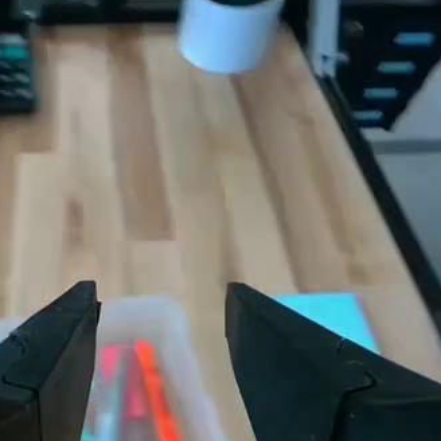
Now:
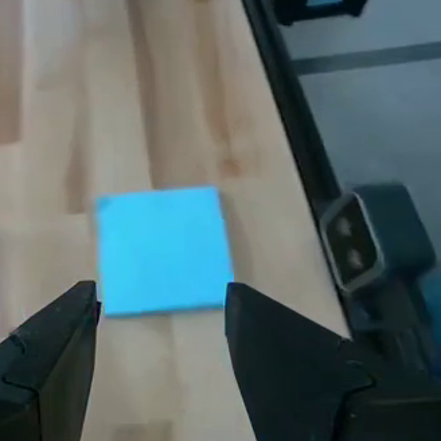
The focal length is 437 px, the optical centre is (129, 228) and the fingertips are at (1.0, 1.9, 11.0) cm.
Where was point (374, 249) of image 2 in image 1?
out of view
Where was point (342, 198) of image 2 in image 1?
out of view
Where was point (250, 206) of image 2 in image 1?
[382, 311]
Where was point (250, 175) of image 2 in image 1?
[377, 285]
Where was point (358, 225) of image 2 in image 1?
out of view
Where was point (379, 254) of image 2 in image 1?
out of view
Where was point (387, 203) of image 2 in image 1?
out of view
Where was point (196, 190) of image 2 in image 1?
[338, 295]
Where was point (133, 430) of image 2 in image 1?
out of view
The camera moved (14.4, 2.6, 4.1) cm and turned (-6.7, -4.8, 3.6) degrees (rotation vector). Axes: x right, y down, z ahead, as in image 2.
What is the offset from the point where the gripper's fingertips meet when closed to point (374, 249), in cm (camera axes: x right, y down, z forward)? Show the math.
Same point in image 1: out of view, so can't triangulate
Depth ~ 20.0 cm
Right of the camera = (x - centre x) * depth / focal length = (374 - 129) * 20.0 / 437 = 11.2 cm
Down from the camera = (y - centre y) * depth / focal length = (249 - 228) * 20.0 / 437 = 1.0 cm
From the fingertips = (right, down, depth) - fingertips = (11.2, 1.0, 20.0) - (1.0, 1.9, 11.0) = (10.2, -0.9, 9.0) cm
Is that point where the fingertips would close? no
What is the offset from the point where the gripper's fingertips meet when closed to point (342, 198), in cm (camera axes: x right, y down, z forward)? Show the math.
Same point in image 1: out of view, so can't triangulate
Depth ~ 22.4 cm
Right of the camera = (x - centre x) * depth / focal length = (342 - 129) * 22.4 / 437 = 10.9 cm
Down from the camera = (y - centre y) * depth / focal length = (198 - 228) * 22.4 / 437 = -1.5 cm
From the fingertips = (right, down, depth) - fingertips = (10.9, -1.5, 22.4) - (1.0, 1.9, 11.0) = (9.9, -3.4, 11.4) cm
Is that point where the fingertips would close? no
